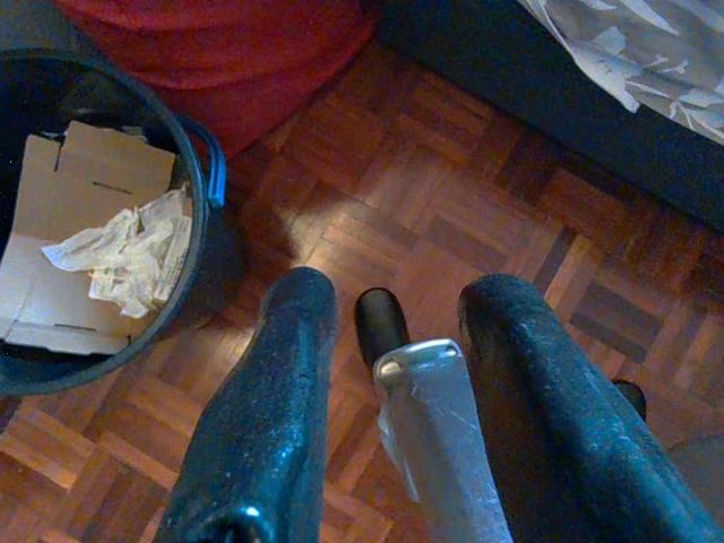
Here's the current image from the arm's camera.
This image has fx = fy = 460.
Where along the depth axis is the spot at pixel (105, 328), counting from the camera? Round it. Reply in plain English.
Relative to the camera, the spot at pixel (105, 328) sits at a depth of 20 in.
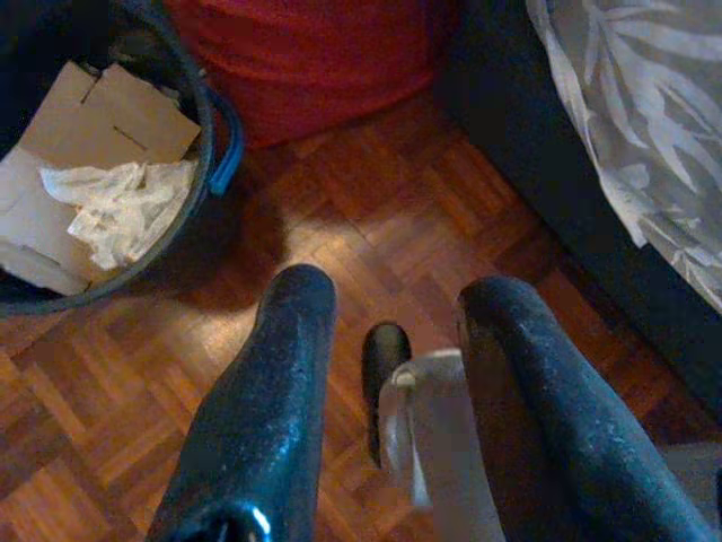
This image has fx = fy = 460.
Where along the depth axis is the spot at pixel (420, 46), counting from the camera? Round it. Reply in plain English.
Relative to the camera, the spot at pixel (420, 46) sits at a depth of 23 in.
